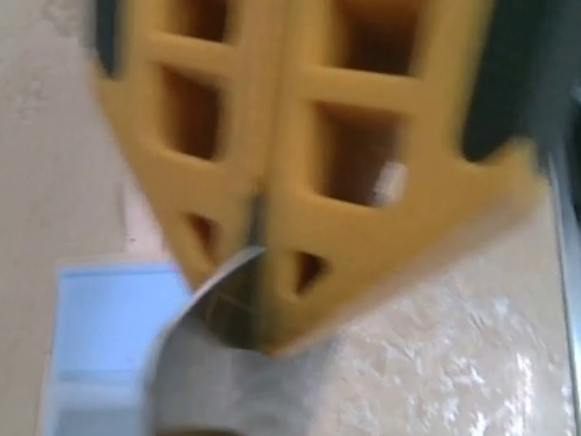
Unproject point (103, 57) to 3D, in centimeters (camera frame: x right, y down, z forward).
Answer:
(-2.3, -2.0, 7.6)

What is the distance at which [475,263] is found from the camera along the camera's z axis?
378 mm

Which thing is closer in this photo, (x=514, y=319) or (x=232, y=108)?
(x=232, y=108)

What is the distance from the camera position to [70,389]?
31.9cm

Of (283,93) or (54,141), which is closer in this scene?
(283,93)

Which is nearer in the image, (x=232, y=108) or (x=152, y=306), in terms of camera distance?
(x=232, y=108)

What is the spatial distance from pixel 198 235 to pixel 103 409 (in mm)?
266

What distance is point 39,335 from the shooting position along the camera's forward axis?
0.338 metres

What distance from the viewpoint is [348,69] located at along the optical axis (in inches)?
2.57

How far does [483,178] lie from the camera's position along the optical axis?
62 mm

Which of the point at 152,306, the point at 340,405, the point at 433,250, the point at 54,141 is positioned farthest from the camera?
the point at 54,141

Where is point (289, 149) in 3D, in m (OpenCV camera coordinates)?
(0.000, -0.007, 0.070)

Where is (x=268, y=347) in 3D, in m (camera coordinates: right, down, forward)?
(-0.003, 0.016, 0.079)

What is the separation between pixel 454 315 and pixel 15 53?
363 mm

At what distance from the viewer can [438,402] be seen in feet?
1.085

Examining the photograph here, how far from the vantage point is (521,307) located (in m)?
0.363

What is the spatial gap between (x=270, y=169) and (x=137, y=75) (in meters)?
0.020

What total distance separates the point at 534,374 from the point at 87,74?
0.348m

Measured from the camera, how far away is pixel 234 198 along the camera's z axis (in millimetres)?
74

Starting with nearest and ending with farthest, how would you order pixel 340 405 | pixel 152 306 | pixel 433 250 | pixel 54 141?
pixel 433 250 → pixel 340 405 → pixel 152 306 → pixel 54 141

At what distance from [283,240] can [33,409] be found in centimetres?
29.3

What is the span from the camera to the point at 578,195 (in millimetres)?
402
